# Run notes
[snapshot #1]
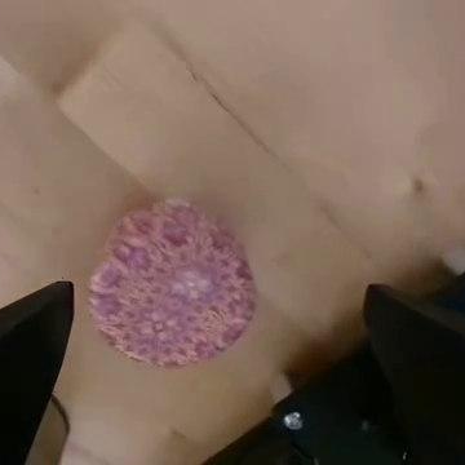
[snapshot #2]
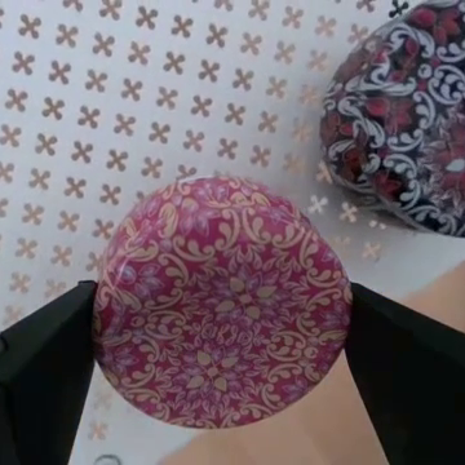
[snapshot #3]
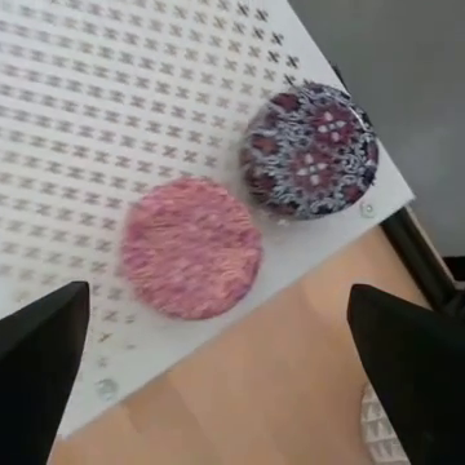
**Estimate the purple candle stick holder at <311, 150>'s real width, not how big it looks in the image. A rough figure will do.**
I'd say 64 mm.

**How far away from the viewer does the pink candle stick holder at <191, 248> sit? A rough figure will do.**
I'd say 178 mm.

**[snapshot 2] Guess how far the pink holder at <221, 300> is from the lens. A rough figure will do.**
Maybe 86 mm.

